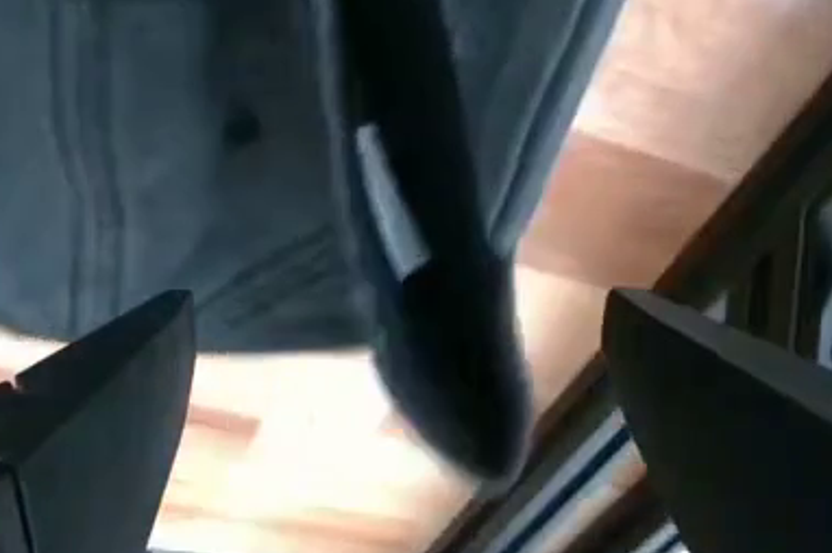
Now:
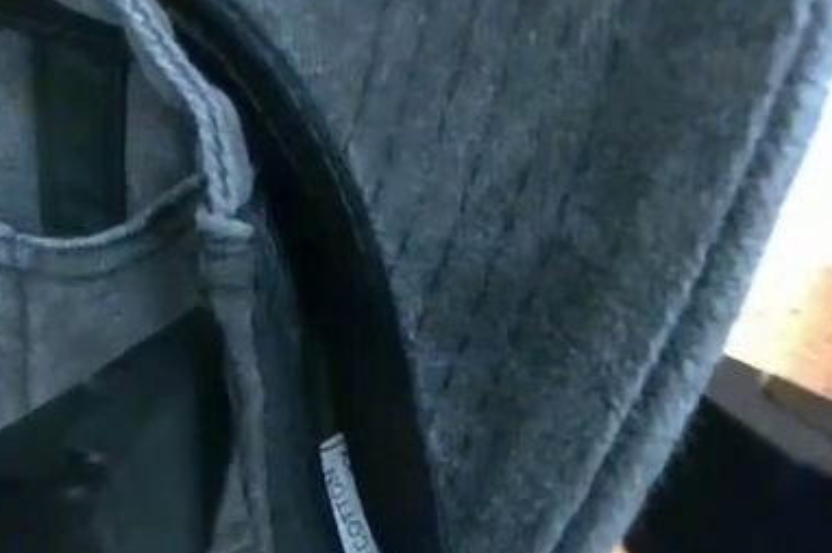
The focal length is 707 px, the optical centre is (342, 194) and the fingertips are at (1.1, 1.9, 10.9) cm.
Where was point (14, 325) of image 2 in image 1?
[98, 50]
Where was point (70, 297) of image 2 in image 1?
[148, 18]
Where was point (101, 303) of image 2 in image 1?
[173, 24]
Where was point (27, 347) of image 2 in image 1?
[109, 71]
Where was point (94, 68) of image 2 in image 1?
out of view
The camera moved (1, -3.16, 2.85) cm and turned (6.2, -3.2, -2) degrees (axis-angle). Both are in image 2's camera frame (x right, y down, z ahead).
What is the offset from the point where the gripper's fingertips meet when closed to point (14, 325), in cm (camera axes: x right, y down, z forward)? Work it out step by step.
Match in image 1: (98, 50)
Lens distortion: small
Without the rotation = (98, 50) rotated by (-6.2, 3.2, 2) degrees = (149, 123)
Parallax in y = 123 - 325 = -202 px
Pixels from centre = 123 - 194 = -71 px
Depth = (focal length * move down - pixels from centre * move ahead) / parallax = (707 * (-3.16) - (-71) * 2.85) / (-202) = (-2234.12 - (-202.35)) / (-202) = -2031.77 / (-202) = 10.1 cm
Right of the camera = (x - centre x) * depth / focal length = (14 - 342) * 10.1 / 707 = -4.7 cm
Down from the camera = (y - centre y) * depth / focal length = (325 - 194) * 10.1 / 707 = 1.9 cm
From the fingertips = (right, down, depth) - fingertips = (-4.7, 1.9, 10.1) - (1.1, 1.9, 10.9) = (-5.8, 0.0, -0.8) cm
Is that point where the fingertips would close? no
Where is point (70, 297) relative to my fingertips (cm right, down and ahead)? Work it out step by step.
Match in image 1: (148, 18)
Lens distortion: small
Without the rotation = (148, 18) rotated by (-6.2, 3.2, 2) degrees = (198, 93)
Parallax in y = 93 - 297 = -204 px
Pixels from centre = 93 - 194 = -101 px
Depth = (focal length * move down - pixels from centre * move ahead) / parallax = (707 * (-3.16) - (-101) * 2.85) / (-204) = (-2234.12 - (-287.85)) / (-204) = -1946.27 / (-204) = 9.5 cm
Right of the camera = (x - centre x) * depth / focal length = (70 - 342) * 9.5 / 707 = -3.7 cm
Down from the camera = (y - centre y) * depth / focal length = (297 - 194) * 9.5 / 707 = 1.4 cm
From the fingertips = (right, down, depth) - fingertips = (-3.7, 1.4, 9.5) - (1.1, 1.9, 10.9) = (-4.8, -0.5, -1.4) cm
Is that point where the fingertips would close? maybe
